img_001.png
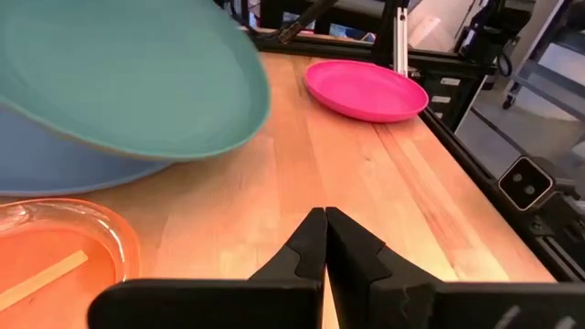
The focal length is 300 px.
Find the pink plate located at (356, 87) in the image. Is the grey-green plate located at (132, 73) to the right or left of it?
left

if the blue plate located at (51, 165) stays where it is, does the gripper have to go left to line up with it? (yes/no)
yes

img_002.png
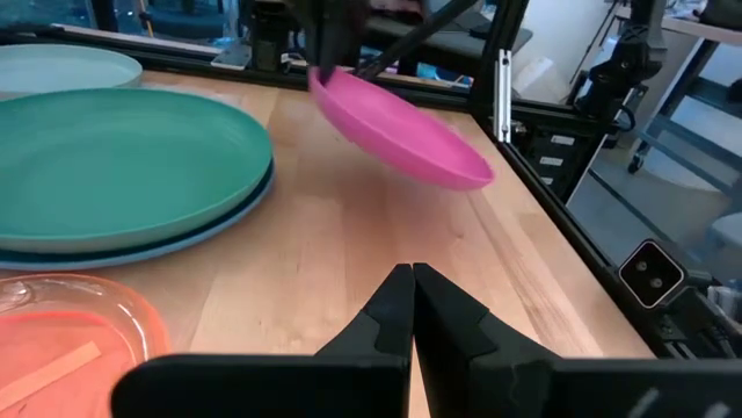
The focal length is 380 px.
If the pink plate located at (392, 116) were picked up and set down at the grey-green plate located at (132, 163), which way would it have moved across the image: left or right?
left

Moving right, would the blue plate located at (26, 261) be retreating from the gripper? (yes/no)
no

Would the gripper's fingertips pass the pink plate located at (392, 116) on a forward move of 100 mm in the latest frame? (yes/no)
no

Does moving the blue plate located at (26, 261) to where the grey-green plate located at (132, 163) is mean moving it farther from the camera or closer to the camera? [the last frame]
farther

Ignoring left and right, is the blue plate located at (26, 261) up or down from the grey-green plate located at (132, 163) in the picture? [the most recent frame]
down

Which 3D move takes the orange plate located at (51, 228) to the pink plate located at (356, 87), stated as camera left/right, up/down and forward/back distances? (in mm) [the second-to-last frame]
287 mm right, 179 mm up, 271 mm forward

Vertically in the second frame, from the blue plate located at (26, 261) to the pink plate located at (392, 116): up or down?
up

